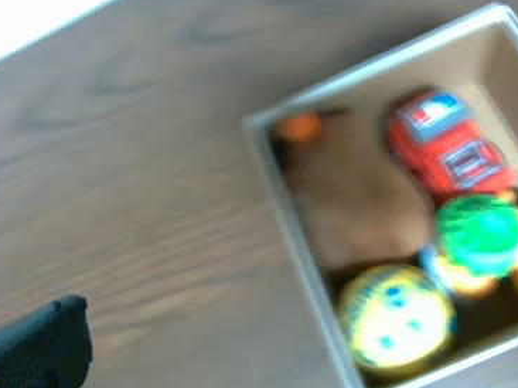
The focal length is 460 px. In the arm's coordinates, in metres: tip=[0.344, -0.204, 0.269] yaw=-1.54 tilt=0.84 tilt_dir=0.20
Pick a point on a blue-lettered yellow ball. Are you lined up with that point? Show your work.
Blue-lettered yellow ball: at (394, 309)
Spot straight below the gripper: (356, 332)
Gap right in the picture: about 0.022 m
Gap up in the picture: about 0.012 m
Picture right, in the arm's axes = (cos(yaw), sin(yaw)) = (cos(-1.54), sin(-1.54)) = (0.031, -1.000)
Picture up, in the arm's axes = (-sin(yaw), cos(yaw)) = (1.000, 0.031)
Move = gap right * picture right + gap up * picture up = 0.022 * (0.031, -1.000) + 0.012 * (1.000, 0.031) = (0.013, -0.022) m
Goal = tip + move = (0.344, -0.204) + (0.013, -0.022) = (0.357, -0.226) m
Distance to move = sqrt(0.013^2 + (-0.022)^2) = 0.026 m
Lined up (within 0.02 m)? 0.026 >= 0.02, so no
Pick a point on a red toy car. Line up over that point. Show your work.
Red toy car: at (442, 149)
Spot straight below the gripper: (356, 332)
Gap right in the picture: about 0.061 m
Gap up in the picture: about 0.114 m
Picture right, in the arm's axes = (cos(yaw), sin(yaw)) = (cos(-1.54), sin(-1.54)) = (0.031, -1.000)
Picture up, in the arm's axes = (-sin(yaw), cos(yaw)) = (1.000, 0.031)
Move = gap right * picture right + gap up * picture up = 0.061 * (0.031, -1.000) + 0.114 * (1.000, 0.031) = (0.116, -0.057) m
Goal = tip + move = (0.344, -0.204) + (0.116, -0.057) = (0.460, -0.261) m
Distance to move = sqrt(0.116^2 + (-0.057)^2) = 0.129 m
Lined up before the move (within 0.02 m)? 0.129 >= 0.02, so no
